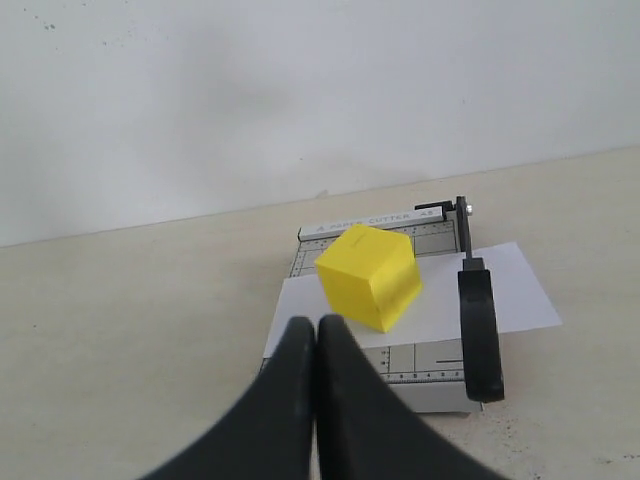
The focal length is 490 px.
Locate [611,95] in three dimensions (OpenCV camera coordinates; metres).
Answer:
(0.325, -0.137, 0.551)

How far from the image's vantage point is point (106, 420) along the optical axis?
485 mm

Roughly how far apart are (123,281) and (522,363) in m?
0.534

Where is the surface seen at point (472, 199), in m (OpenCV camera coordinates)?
(0.185, -0.024, 0.594)

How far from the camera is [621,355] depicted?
370 millimetres

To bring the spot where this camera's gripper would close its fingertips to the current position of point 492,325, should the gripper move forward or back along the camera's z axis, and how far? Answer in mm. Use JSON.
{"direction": "forward", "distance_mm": 145}

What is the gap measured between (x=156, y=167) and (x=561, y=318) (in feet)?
1.903

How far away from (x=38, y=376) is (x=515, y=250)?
0.550 metres

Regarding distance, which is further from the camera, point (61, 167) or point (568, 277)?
point (61, 167)

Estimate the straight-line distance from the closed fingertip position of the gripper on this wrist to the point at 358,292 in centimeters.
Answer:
28.3

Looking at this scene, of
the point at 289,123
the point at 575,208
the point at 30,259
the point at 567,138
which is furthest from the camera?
the point at 30,259

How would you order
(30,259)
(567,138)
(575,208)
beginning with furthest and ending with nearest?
(30,259), (567,138), (575,208)

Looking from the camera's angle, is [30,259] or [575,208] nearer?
[575,208]

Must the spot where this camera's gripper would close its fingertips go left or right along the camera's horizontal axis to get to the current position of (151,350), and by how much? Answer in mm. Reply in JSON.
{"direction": "left", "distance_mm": 185}

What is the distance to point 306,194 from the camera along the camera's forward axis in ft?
2.358

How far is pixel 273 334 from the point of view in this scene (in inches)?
17.85

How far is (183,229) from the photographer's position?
77.3 cm

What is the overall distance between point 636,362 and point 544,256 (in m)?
0.136

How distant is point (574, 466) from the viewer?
319 mm

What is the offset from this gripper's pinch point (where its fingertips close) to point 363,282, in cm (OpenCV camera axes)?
(3.6, 1.8, 26.6)

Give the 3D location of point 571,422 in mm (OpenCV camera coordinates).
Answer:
(174, 140, 342)

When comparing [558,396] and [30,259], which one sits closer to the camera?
[558,396]

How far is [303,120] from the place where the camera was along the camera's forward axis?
64.8cm

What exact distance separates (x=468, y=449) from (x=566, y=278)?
0.188 metres

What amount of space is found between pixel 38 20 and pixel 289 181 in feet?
1.267

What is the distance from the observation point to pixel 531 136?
1.959 ft

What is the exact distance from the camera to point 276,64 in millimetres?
610
